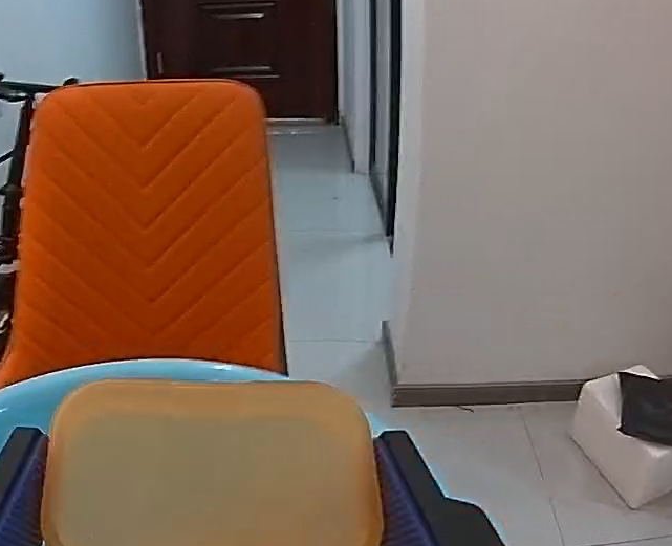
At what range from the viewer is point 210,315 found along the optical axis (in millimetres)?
919

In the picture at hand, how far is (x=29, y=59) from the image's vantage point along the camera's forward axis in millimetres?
2081

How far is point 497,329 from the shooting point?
158.8 cm

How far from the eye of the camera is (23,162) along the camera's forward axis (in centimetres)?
139.0

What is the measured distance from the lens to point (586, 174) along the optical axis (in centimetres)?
139.7

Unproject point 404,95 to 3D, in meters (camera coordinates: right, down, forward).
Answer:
(0.170, -0.413, 1.484)

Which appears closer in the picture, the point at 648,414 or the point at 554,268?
the point at 648,414

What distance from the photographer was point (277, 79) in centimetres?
391.1

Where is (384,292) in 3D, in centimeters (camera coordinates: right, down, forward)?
(16.7, 6.8, 222.0)

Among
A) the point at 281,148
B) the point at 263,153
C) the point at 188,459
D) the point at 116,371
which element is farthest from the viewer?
the point at 281,148

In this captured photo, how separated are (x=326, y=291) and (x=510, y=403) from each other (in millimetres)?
791

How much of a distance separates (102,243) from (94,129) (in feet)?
0.555

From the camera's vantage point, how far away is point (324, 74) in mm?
3903

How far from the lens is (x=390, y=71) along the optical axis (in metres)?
2.452

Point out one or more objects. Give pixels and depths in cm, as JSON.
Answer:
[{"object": "translucent amber rounded-rectangle plastic box", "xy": [211, 493], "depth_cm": 9.9}]

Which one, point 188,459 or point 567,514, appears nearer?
point 188,459

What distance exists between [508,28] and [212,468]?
132.6cm
